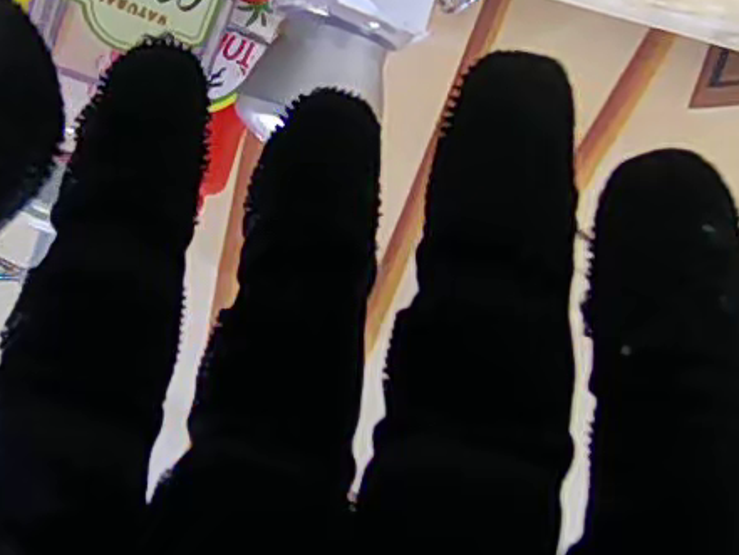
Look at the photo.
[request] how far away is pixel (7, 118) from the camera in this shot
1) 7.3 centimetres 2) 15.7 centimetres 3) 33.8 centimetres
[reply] 1) 7.3 centimetres
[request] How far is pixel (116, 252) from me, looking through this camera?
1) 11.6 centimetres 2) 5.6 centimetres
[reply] 1) 11.6 centimetres
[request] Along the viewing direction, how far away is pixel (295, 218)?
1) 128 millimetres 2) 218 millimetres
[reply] 1) 128 millimetres
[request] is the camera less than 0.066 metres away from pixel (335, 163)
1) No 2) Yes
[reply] 1) No
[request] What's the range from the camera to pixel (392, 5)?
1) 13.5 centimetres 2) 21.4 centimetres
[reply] 2) 21.4 centimetres
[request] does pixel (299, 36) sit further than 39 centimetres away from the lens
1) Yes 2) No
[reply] 2) No
